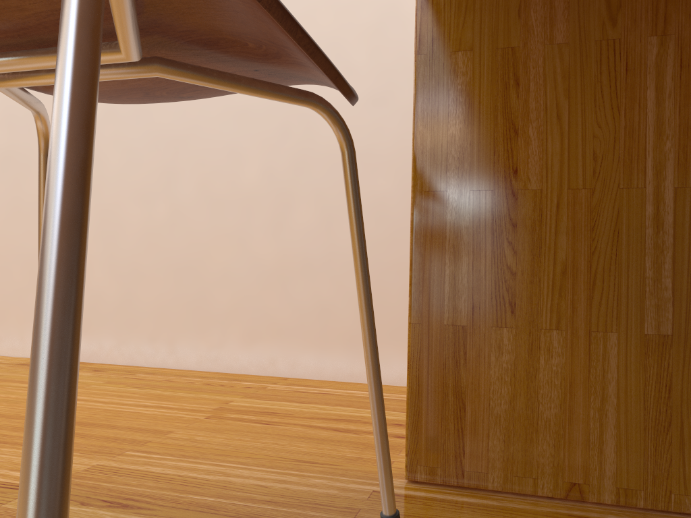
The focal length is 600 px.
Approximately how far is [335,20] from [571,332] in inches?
37.4

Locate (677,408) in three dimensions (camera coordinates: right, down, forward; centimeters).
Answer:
(32, 14, 57)

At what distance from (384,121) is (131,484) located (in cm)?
89

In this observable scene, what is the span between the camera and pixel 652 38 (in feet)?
1.94

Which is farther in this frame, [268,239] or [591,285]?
[268,239]

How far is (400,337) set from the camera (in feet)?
4.04

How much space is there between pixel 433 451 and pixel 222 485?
0.22m

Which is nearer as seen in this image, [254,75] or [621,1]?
[254,75]

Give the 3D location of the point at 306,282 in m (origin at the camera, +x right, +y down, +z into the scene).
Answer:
(-0.08, 0.05, 1.29)

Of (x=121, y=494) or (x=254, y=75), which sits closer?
(x=254, y=75)

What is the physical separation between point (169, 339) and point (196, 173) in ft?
1.27

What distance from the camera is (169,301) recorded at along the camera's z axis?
138 centimetres

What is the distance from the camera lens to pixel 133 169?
4.67ft

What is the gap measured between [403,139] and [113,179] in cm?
71

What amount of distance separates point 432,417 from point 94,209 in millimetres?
1116

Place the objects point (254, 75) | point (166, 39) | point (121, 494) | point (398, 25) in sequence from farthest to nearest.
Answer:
point (398, 25), point (121, 494), point (254, 75), point (166, 39)

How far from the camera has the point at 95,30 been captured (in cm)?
18

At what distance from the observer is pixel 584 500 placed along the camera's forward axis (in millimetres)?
590

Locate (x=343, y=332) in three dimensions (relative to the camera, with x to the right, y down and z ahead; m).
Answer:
(0.00, 0.16, 1.27)

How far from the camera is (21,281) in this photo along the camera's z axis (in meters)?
1.50

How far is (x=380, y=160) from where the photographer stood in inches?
49.6

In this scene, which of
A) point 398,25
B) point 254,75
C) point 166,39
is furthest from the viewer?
point 398,25

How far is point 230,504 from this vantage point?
565 millimetres
